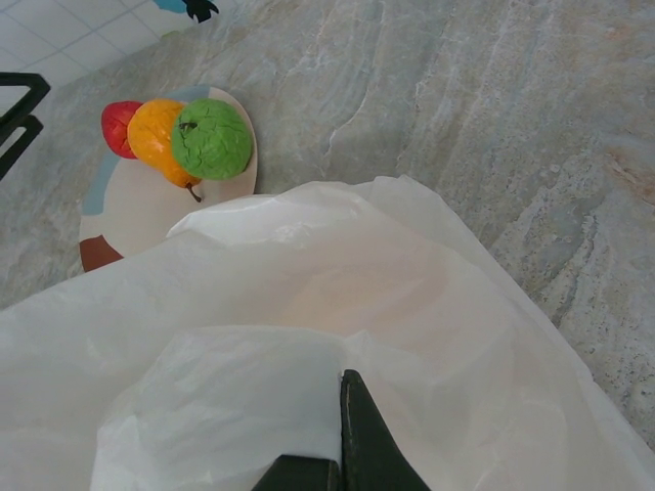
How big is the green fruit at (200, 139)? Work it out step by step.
Actual size ≈ 6.9 cm
Edge pixels: (171, 139), (252, 139)
Apparent size = 252 − 171 = 81 px
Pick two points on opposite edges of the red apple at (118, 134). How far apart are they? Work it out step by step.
Actual size ≈ 5.4 cm
Edge pixels: (116, 153), (122, 102)
Apparent size = √((122 − 116)² + (153 − 102)²) = 51 px
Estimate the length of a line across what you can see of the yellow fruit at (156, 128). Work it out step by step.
Actual size ≈ 7.5 cm
Edge pixels: (150, 100), (168, 179)
Apparent size = √((168 − 150)² + (179 − 100)²) = 81 px
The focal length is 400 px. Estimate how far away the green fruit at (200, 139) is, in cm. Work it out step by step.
Distance from the camera = focal length × actual size / apparent size = 400 × 6.9 / 81 = 34.1 cm
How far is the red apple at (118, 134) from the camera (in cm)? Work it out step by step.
Distance from the camera = focal length × actual size / apparent size = 400 × 5.4 / 51 = 42.4 cm
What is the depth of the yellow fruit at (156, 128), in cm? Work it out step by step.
Distance from the camera = focal length × actual size / apparent size = 400 × 7.5 / 81 = 37.0 cm
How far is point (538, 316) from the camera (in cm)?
24.5
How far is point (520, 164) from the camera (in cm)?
27.6
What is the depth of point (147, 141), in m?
0.370
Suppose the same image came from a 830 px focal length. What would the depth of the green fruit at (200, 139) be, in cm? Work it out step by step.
Distance from the camera = focal length × actual size / apparent size = 830 × 6.9 / 81 = 70.7 cm
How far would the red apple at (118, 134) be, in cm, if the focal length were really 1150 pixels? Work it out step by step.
Distance from the camera = focal length × actual size / apparent size = 1150 × 5.4 / 51 = 121.8 cm
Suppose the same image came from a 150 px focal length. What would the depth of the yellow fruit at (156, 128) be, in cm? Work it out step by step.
Distance from the camera = focal length × actual size / apparent size = 150 × 7.5 / 81 = 13.9 cm
